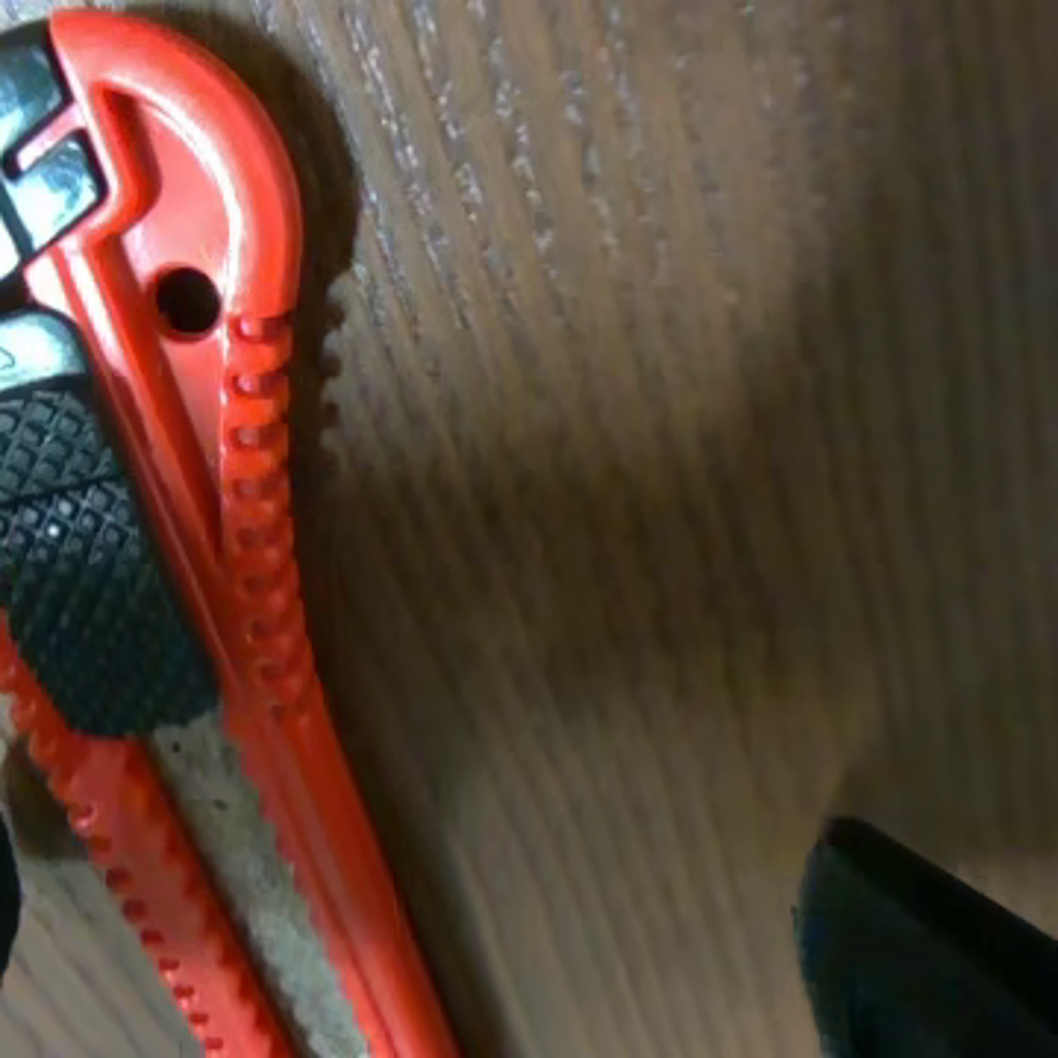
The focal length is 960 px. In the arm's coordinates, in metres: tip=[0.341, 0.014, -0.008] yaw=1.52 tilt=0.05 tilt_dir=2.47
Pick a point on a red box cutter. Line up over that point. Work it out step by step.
Red box cutter: pixel (63, 236)
Spot straight below the gripper: (391, 869)
Error right in the image ≈ -0.024 m
Error up in the image ≈ 0.061 m
Image right, in the arm's axes = (cos(yaw), sin(yaw)) = (cos(1.52), sin(1.52)) = (0.051, 0.999)
Image up, in the arm's axes = (-sin(yaw), cos(yaw)) = (-0.999, 0.051)
Move = error right × image right + error up × image up = -0.024 × (0.051, 0.999) + 0.061 × (-0.999, 0.051) = (-0.062, -0.021) m
Target = tip + move = (0.341, 0.014) + (-0.062, -0.021) = (0.279, -0.007) m
Distance to move = √((-0.062)² + (-0.021)²) = 0.065 m
Lined up before the move (within 0.02 m)? 0.065 ≥ 0.02, so no
